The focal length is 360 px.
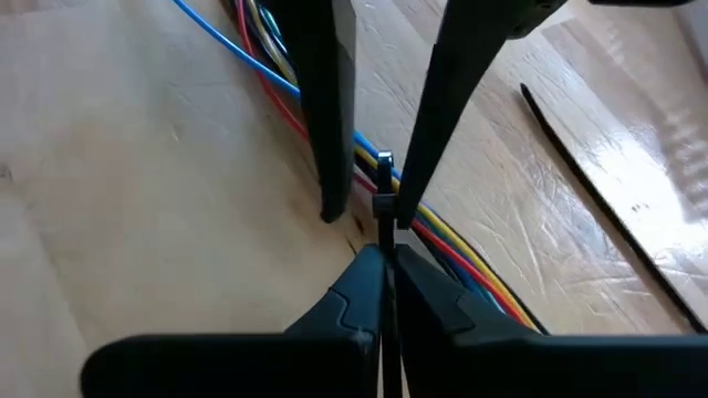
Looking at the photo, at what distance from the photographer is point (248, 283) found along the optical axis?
0.11m

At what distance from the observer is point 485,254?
14.4 centimetres

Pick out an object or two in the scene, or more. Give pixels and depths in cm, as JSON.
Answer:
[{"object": "ziptie", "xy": [383, 205], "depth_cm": 11.1}]

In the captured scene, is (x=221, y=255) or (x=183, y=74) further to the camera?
(x=183, y=74)

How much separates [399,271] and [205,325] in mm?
62

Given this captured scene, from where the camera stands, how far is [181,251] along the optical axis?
0.11 metres

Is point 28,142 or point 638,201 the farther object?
point 638,201

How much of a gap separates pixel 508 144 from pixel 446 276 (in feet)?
0.38

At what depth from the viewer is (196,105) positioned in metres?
0.13

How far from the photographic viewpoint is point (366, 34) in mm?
175

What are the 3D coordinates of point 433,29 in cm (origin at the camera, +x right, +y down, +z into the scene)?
(4.3, -9.2, 19.2)

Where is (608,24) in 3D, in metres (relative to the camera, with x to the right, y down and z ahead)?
(0.179, -0.123, 0.249)

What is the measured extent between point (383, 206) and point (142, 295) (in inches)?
2.98

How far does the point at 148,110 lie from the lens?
0.13 metres

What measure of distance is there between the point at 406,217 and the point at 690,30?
13.24 inches

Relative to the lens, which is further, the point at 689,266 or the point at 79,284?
the point at 689,266

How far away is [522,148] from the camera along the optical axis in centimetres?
17.5

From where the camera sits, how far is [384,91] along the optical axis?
6.45 inches
